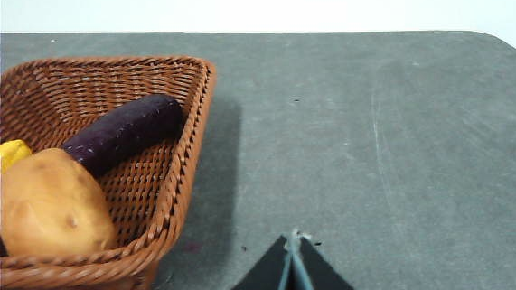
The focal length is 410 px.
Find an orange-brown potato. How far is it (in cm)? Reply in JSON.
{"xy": [55, 210], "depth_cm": 22.5}
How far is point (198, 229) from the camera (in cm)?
30.5
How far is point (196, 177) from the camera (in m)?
0.357
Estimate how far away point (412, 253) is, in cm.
28.9
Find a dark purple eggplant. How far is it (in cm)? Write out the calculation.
Position in the image: (149, 119)
Edges: (112, 110), (134, 154)
Span in pixels = √((134 - 112)² + (154 - 110)²) = 49 px
Real span ≈ 4.1 cm
Depth = focal length × real span / span in pixels = 410 × 4.1 / 49 = 34.3 cm
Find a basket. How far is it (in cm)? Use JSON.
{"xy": [52, 97], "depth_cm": 39.9}
